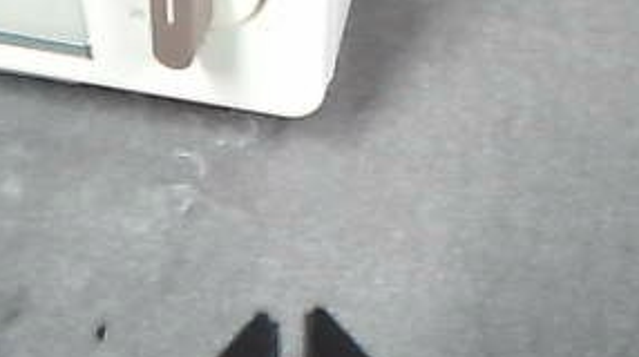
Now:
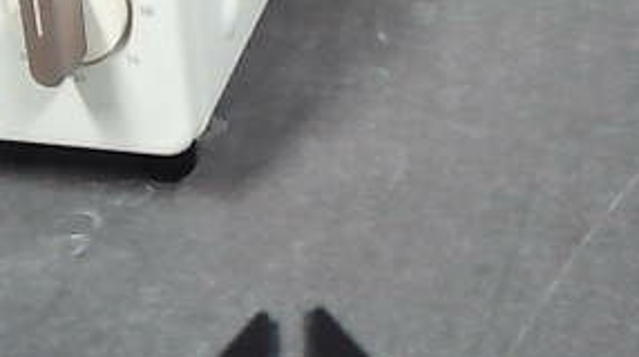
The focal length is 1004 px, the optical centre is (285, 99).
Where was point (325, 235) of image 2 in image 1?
[452, 196]
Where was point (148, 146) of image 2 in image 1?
[273, 107]
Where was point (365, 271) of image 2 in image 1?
[500, 246]
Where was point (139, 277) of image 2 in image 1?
[257, 245]
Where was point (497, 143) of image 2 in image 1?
[631, 78]
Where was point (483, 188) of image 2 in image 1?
[620, 139]
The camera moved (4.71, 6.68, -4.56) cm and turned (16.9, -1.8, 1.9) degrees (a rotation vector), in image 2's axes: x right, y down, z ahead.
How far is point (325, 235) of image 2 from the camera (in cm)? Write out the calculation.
In image 1: (452, 196)
Lens distortion: small
Without the rotation = (452, 196) rotated by (-16.9, 1.8, -1.9) degrees = (507, 508)
Parallax in y = 508 - 235 = 273 px
Pixels from centre = 508 - 99 = 409 px
Depth = (focal length * move down - pixels from centre * move ahead) / parallax = (1004 * 6.68 - 409 * (-4.56)) / 273 = (6706.72 - (-1865.04)) / 273 = 8571.76 / 273 = 31.4 cm
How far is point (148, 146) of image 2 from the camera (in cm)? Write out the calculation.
In image 1: (273, 107)
Lens distortion: small
Without the rotation = (273, 107) rotated by (-16.9, 1.8, -1.9) degrees = (310, 413)
Parallax in y = 413 - 146 = 267 px
Pixels from centre = 413 - 99 = 314 px
Depth = (focal length * move down - pixels from centre * move ahead) / parallax = (1004 * 6.68 - 314 * (-4.56)) / 267 = (6706.72 - (-1431.84)) / 267 = 8138.56 / 267 = 30.5 cm
